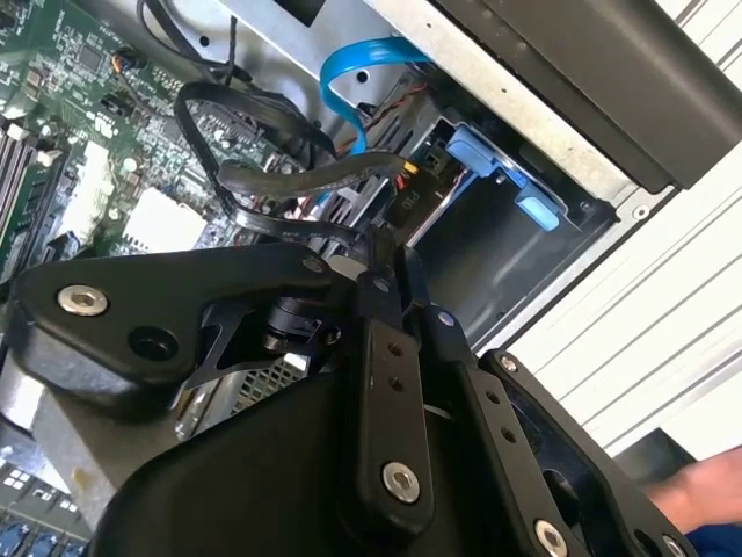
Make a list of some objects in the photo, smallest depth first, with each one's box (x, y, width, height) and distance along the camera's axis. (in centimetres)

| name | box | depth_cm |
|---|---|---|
| blue flat cable | [320, 37, 108, 117] | 13.7 |
| blue plastic latch | [446, 125, 48, 51] | 15.1 |
| blue plastic latch | [515, 183, 45, 49] | 15.8 |
| green circuit board | [0, 0, 300, 255] | 28.4 |

